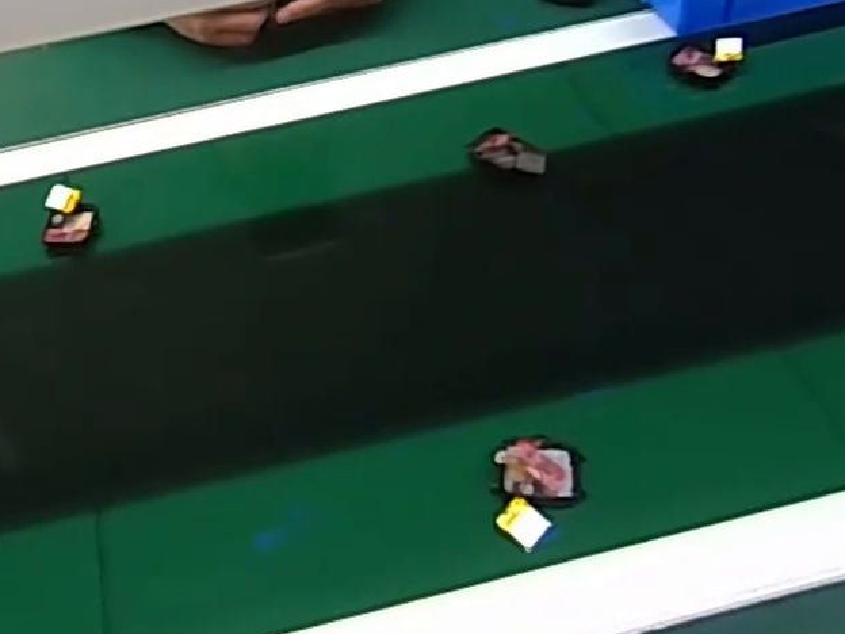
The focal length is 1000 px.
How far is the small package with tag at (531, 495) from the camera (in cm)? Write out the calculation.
Endpoints: (530, 437), (530, 552)
Actual span ≈ 6.2 cm
Span in the image = 552 - 437 = 115 px
Depth = focal length × actual span / span in the image = 1000 × 6.2 / 115 = 53.9 cm
